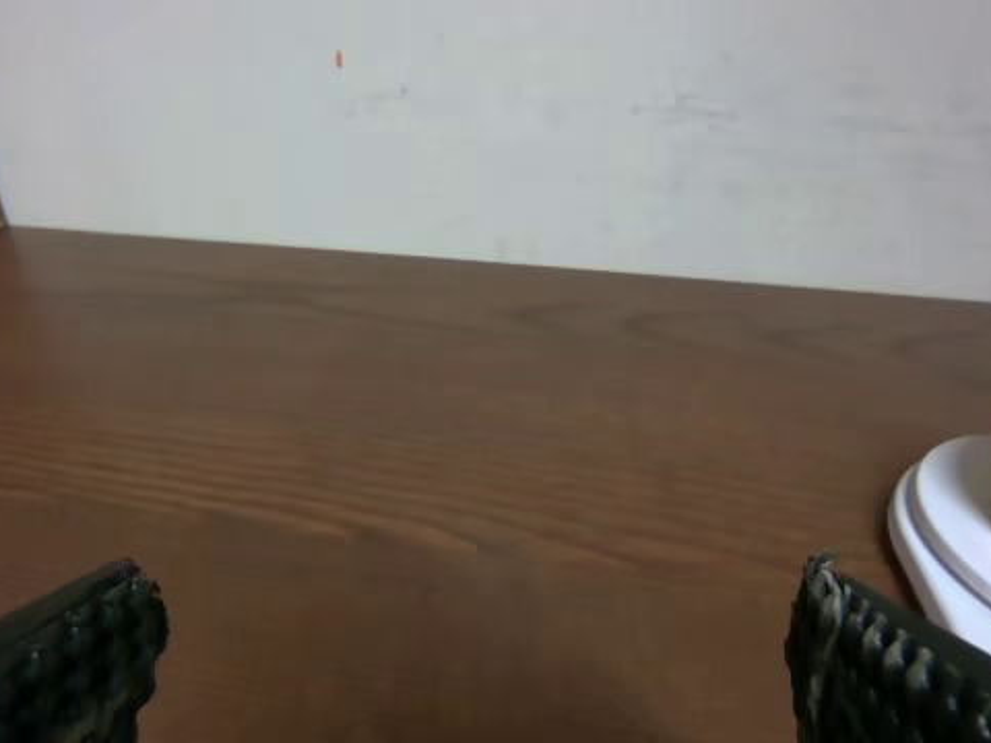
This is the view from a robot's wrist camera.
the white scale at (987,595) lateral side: right
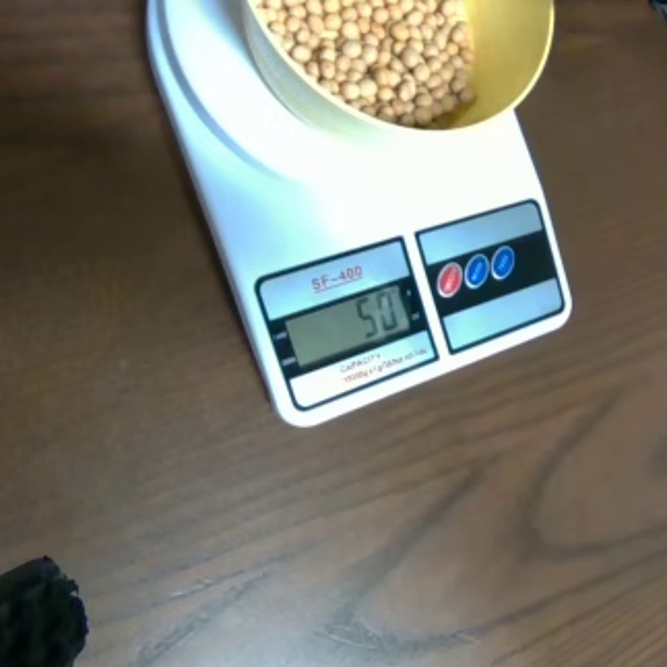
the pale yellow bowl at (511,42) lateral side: right
